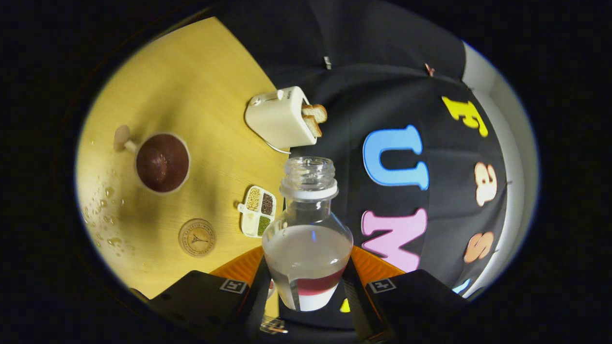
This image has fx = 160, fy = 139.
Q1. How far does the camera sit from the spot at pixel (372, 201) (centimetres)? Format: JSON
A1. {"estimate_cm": 58.2}

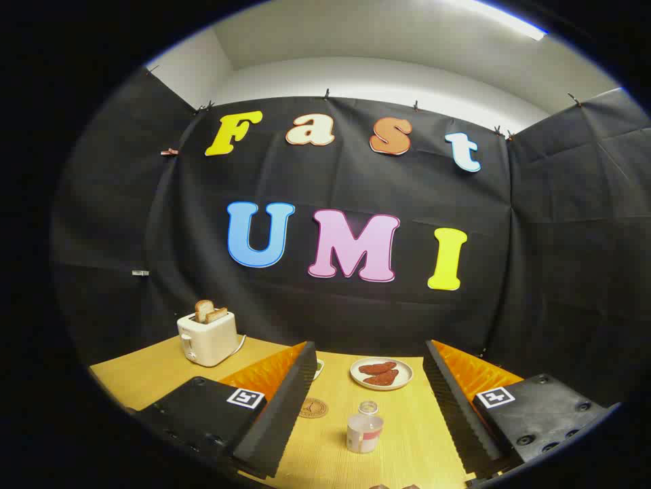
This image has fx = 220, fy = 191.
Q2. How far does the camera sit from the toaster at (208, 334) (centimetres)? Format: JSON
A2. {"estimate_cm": 54.3}

